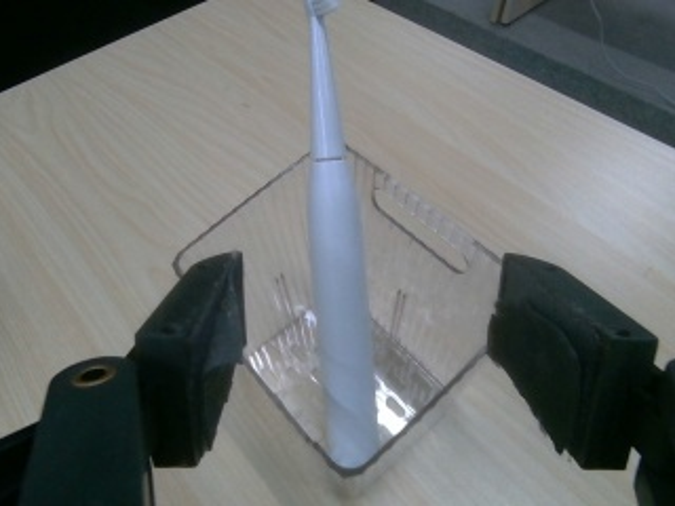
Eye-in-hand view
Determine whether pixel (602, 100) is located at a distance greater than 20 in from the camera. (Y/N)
Y.
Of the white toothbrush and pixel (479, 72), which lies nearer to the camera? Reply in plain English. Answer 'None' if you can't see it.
The white toothbrush, it seems.
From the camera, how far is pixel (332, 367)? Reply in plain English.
About 7.9 in.
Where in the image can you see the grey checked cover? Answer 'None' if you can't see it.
None
